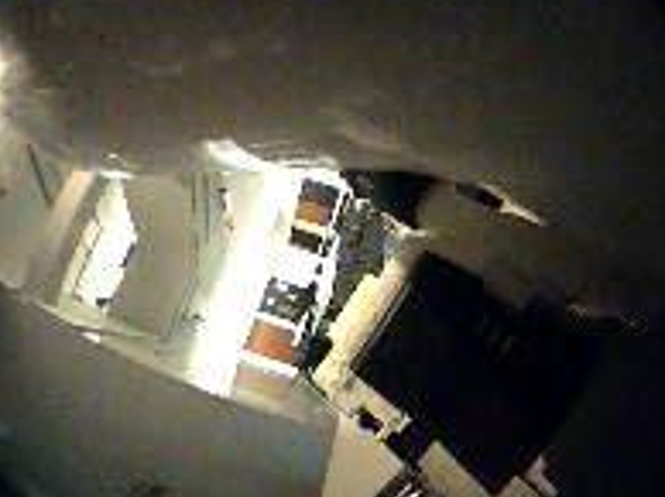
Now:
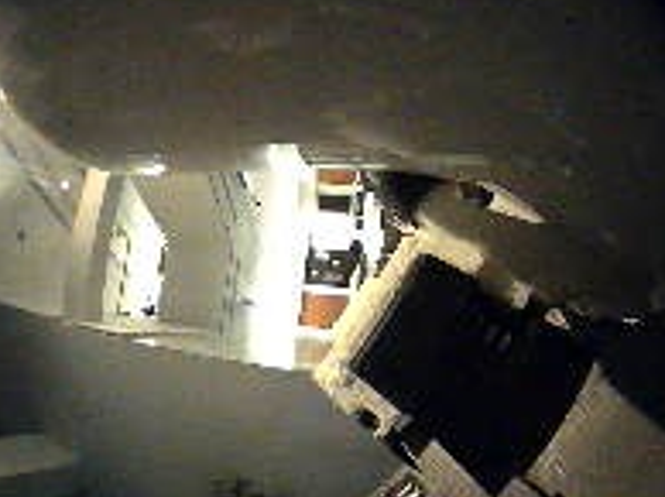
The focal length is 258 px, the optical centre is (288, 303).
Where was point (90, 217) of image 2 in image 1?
[73, 196]
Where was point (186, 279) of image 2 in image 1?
[149, 276]
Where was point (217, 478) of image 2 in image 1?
[137, 480]
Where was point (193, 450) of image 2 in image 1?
[121, 449]
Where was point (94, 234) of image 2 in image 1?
[72, 213]
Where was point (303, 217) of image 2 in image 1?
[272, 247]
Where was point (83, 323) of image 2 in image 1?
[37, 302]
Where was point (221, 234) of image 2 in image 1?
[191, 242]
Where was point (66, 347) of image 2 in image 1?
[18, 320]
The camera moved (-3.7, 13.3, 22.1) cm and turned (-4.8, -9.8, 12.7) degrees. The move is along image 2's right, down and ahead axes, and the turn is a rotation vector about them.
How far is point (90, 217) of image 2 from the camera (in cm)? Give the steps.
Match in image 1: (73, 196)
Lens distortion: too large to triangulate
Depth by eye ≈ 235.6 cm
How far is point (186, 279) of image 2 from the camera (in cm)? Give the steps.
Match in image 1: (149, 276)
Lens distortion: too large to triangulate
Depth by eye ≈ 391.3 cm
